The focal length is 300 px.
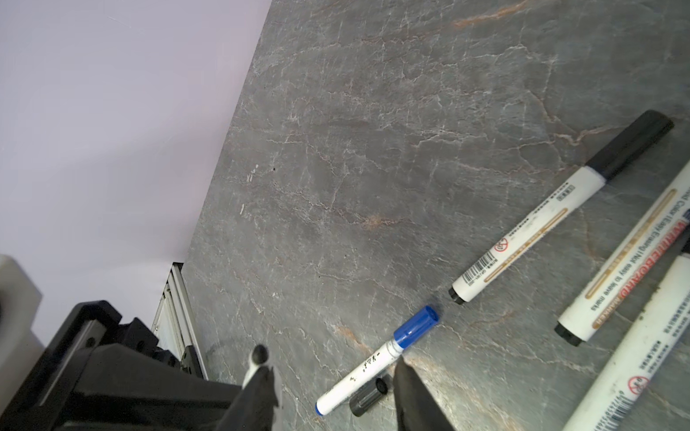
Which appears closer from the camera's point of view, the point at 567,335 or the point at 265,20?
the point at 567,335

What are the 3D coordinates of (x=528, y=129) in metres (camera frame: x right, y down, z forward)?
(0.118, -0.053, 0.197)

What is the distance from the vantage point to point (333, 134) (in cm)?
33.5

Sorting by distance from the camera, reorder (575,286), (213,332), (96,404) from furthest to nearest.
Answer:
(213,332), (575,286), (96,404)

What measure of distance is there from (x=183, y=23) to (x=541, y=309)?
60.4 cm

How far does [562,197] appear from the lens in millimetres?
168

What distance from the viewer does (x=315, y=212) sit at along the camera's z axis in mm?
336

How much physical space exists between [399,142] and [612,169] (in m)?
0.147

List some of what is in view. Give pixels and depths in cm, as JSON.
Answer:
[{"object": "blue-capped pen", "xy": [378, 360], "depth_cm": 23.2}, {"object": "loose black pen cap", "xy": [369, 397], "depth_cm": 23.5}]

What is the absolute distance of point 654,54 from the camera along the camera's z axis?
16.0 centimetres

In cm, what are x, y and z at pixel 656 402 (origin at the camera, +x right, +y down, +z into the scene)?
(14.3, 8.1, 14.3)

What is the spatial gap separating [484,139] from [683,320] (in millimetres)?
133

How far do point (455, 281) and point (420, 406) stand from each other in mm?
140

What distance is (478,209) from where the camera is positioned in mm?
211

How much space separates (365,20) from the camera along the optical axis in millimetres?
328

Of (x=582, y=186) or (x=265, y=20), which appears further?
(x=265, y=20)

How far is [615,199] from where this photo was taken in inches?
6.41

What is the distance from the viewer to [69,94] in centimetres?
44.1
